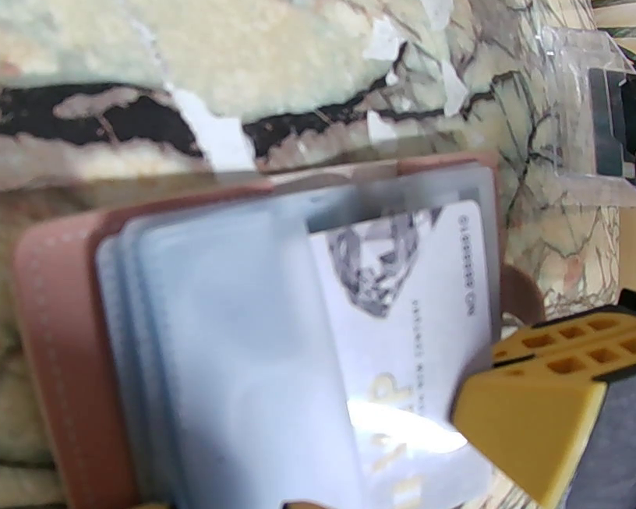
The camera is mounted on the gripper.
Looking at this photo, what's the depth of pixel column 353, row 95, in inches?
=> Roughly 6 in.
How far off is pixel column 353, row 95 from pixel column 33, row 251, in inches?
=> Roughly 4 in.
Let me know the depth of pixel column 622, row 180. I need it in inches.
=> Roughly 12 in.
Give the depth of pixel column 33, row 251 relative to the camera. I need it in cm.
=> Roughly 7 cm.
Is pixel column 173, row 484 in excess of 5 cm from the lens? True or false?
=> True.
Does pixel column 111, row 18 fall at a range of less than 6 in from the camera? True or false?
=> True.
